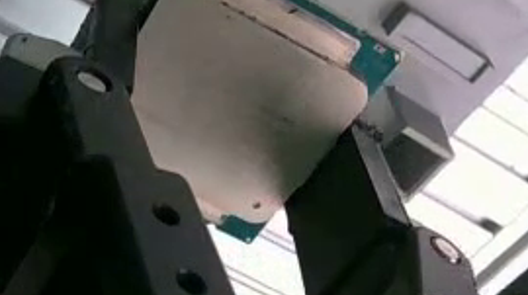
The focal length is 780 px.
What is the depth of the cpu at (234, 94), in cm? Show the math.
Actual size ≈ 4.3 cm
Edge pixels: (138, 36), (327, 150)
Size in pixels = √((327 - 138)² + (150 - 36)²) = 221 px
Distance = focal length · actual size / size in pixels = 780 · 4.3 / 221 = 15.2 cm
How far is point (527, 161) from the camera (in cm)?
44.5
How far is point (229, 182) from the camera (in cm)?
15.5
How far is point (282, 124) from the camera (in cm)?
14.7
